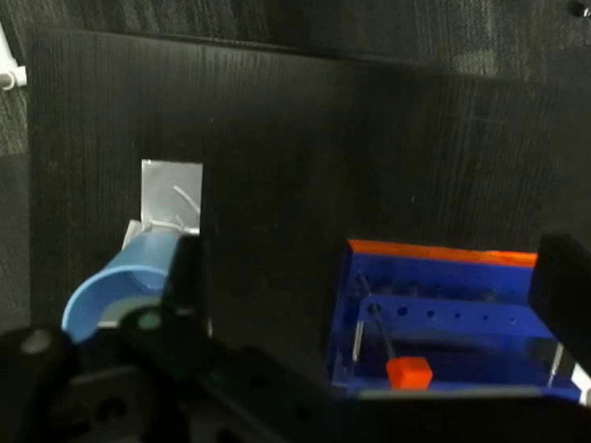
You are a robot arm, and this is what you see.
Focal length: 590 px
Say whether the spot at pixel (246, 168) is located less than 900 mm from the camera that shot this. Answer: Yes.
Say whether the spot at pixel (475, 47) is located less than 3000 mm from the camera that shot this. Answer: Yes.
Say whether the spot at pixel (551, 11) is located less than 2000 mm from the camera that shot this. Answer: Yes.
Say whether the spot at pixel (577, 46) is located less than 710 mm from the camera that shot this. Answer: No.
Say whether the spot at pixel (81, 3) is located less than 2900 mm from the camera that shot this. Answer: Yes.
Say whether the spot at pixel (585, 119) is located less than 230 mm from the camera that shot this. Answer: No.
